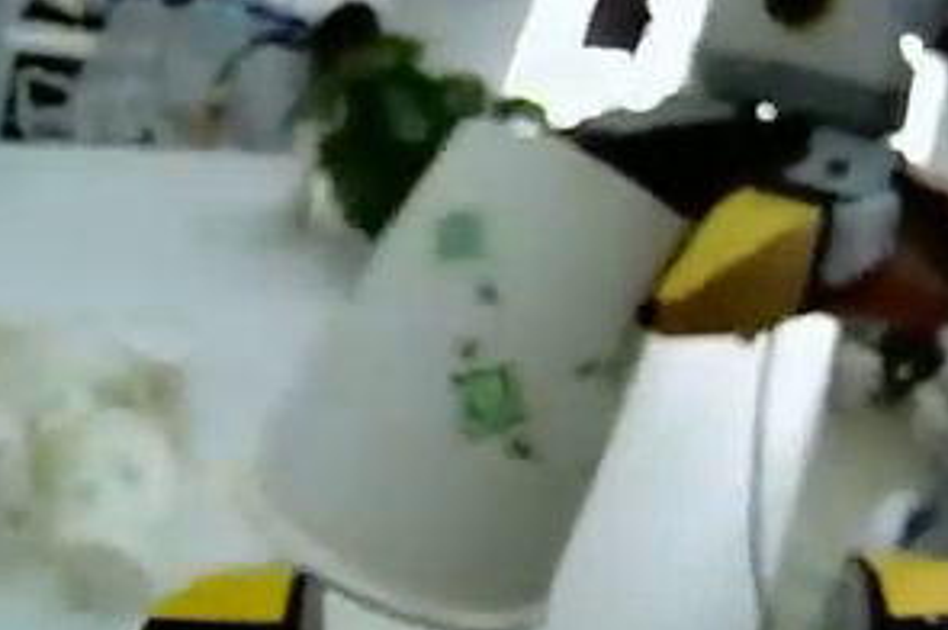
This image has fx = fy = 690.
- distant one of the plant @ (387, 110), the paper cup @ (429, 454): the plant
- gripper opening for the paper cup @ (429, 454): 51 millimeters
